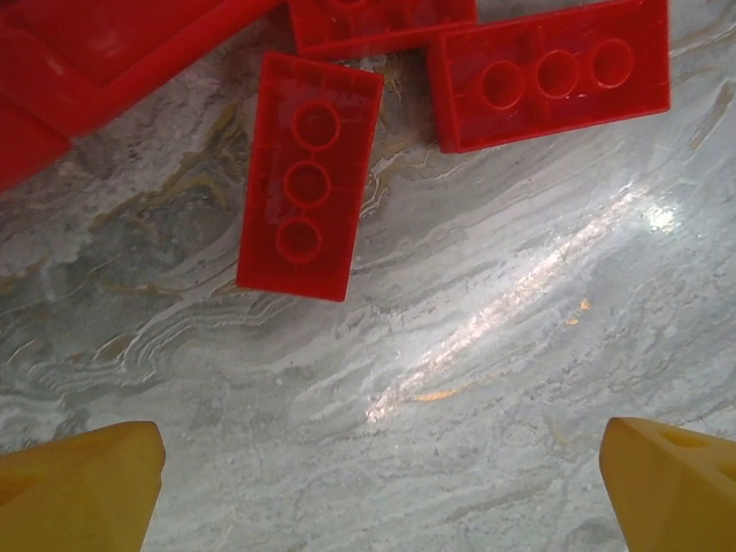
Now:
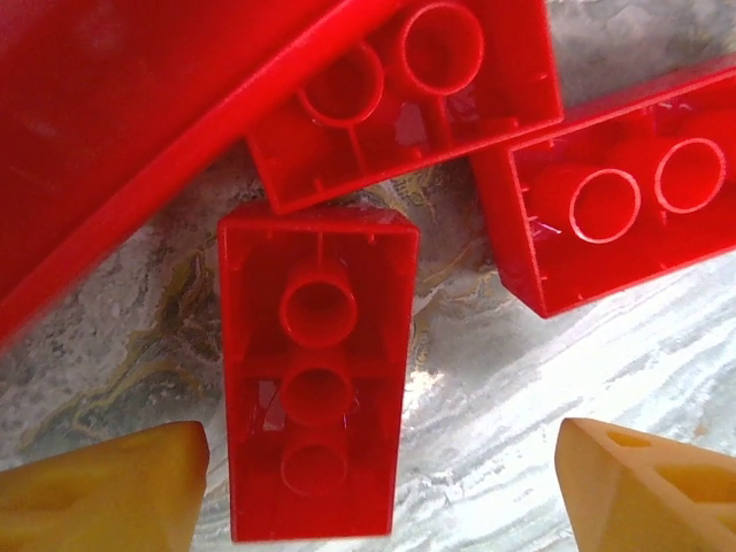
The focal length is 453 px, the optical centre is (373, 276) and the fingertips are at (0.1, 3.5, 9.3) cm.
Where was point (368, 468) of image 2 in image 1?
[333, 249]
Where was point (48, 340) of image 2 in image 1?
[128, 149]
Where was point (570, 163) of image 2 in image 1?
[484, 58]
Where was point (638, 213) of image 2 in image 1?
[523, 93]
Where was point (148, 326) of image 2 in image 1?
[198, 149]
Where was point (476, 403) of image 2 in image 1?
[418, 250]
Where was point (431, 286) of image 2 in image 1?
[394, 152]
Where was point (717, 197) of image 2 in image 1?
[573, 91]
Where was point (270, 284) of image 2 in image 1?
[287, 107]
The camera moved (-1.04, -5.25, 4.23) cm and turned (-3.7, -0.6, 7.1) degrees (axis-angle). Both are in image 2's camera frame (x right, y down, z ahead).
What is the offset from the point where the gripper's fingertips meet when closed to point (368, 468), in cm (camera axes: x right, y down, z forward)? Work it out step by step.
In image 1: (333, 249)
Lens distortion: small
Corrected for the turn = (333, 249) rotated by (3.7, 0.6, -7.1) degrees = (333, 224)
Parallax in y = 224 − 468 = -244 px
Pixels from centre = 224 − 276 = -52 px
Depth = (focal length × move down − pixels from centre × move ahead) ÷ parallax = (453 × (-5.25) − (-52) × 4.23) ÷ (-244) = (-2378.25 − (-219.96)) ÷ (-244) = -2158.29 ÷ (-244) = 8.8 cm
Right of the camera = (x − centre x) × depth ÷ focal length = (368 − 373) × 8.8 ÷ 453 = -0.1 cm
Down from the camera = (y − centre y) × depth ÷ focal length = (468 − 276) × 8.8 ÷ 453 = 3.7 cm
From the fingertips = (right, down, depth) − fingertips = (-0.1, 3.7, 8.8) − (0.1, 3.5, 9.3) = (-0.2, 0.2, -0.5) cm
Between the fingers? yes
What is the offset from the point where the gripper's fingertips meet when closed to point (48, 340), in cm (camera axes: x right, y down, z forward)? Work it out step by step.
In image 1: (128, 149)
Lens distortion: small
Corrected for the turn = (128, 149) rotated by (3.7, 0.6, -7.1) degrees = (114, 149)
Parallax in y = 149 − 340 = -191 px
Pixels from centre = 149 − 276 = -127 px
Depth = (focal length × move down − pixels from centre × move ahead) ÷ parallax = (453 × (-5.25) − (-127) × 4.23) ÷ (-191) = (-2378.25 − (-537.21)) ÷ (-191) = -1841.04 ÷ (-191) = 9.6 cm
Right of the camera = (x − centre x) × depth ÷ focal length = (48 − 373) × 9.6 ÷ 453 = -6.9 cm
Down from the camera = (y − centre y) × depth ÷ focal length = (340 − 276) × 9.6 ÷ 453 = 1.4 cm
From the fingertips = (right, down, depth) − fingertips = (-6.9, 1.4, 9.6) − (0.1, 3.5, 9.3) = (-7.0, -2.1, 0.3) cm
Between the fingers? no
